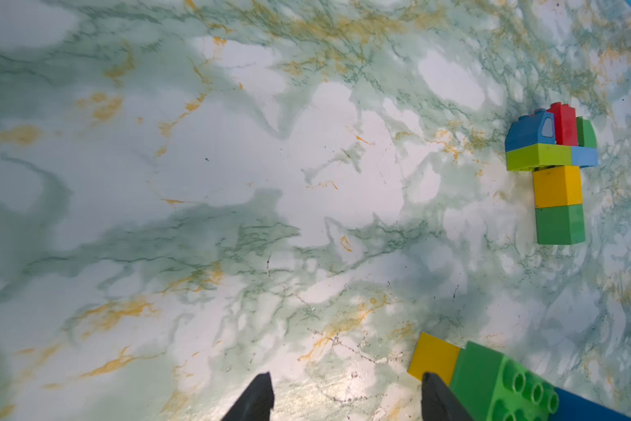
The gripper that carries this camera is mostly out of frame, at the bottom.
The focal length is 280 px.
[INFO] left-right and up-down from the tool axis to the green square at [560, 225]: Right: 23.1 cm and down: 3.7 cm
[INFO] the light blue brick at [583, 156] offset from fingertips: Right: 26.7 cm, up: 2.0 cm and forward: 24.4 cm
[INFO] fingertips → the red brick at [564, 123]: 33.6 cm
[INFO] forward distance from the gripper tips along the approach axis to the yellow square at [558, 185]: 21.7 cm
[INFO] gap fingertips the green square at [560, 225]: 30.8 cm
